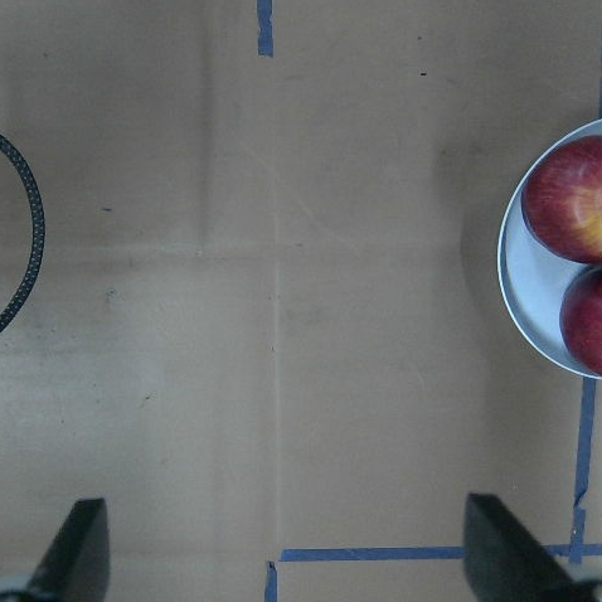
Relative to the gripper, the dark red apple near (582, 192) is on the right.
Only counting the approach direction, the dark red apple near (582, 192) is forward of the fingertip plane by 7.6 in.
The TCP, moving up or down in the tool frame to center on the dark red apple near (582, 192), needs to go 4.0 in up.
